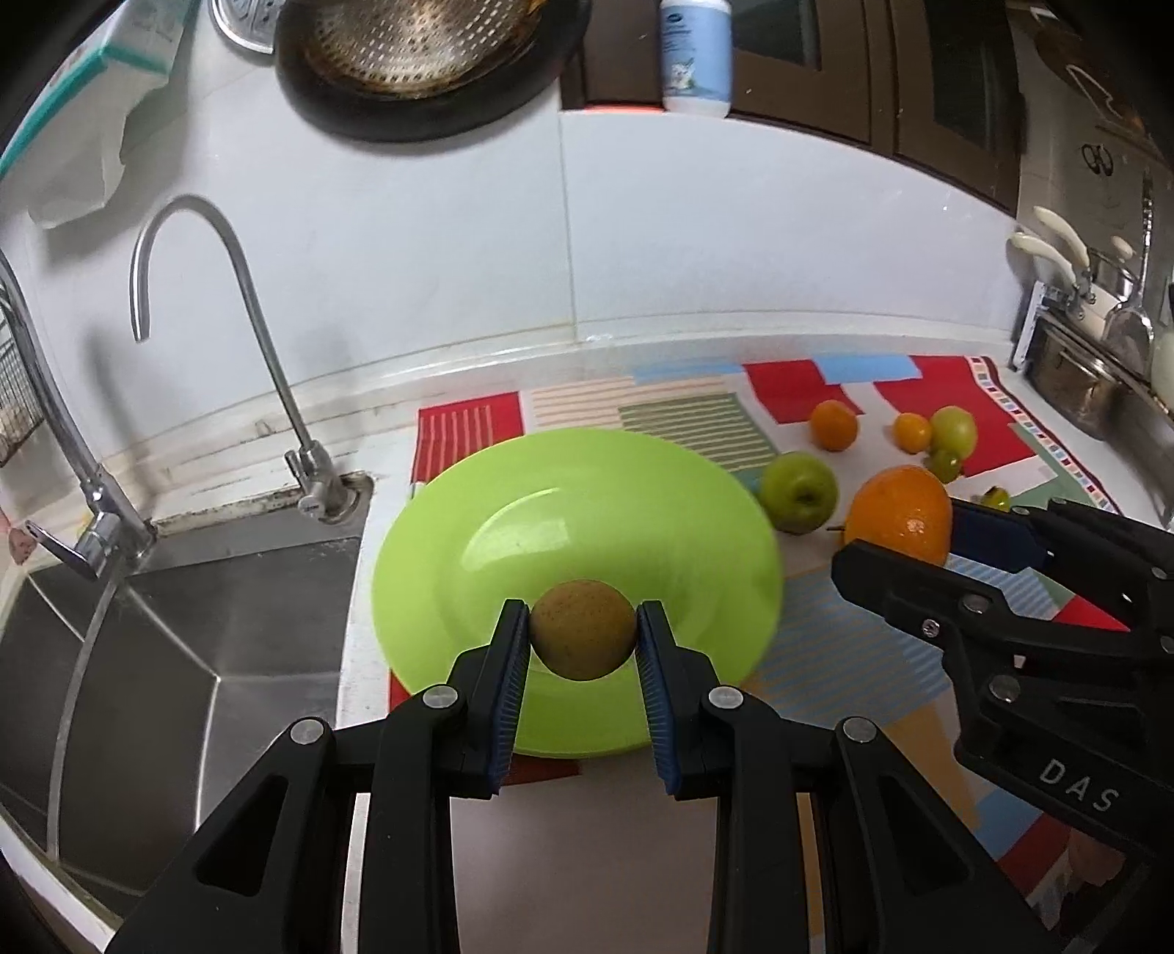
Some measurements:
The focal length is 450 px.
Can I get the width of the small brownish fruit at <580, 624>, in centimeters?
2.6 cm.

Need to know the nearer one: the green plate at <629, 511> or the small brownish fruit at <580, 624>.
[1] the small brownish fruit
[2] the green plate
[1] the small brownish fruit

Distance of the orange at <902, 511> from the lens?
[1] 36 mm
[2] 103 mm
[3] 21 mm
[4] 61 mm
[2] 103 mm

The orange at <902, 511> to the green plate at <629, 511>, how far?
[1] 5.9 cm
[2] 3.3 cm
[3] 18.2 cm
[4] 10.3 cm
[3] 18.2 cm

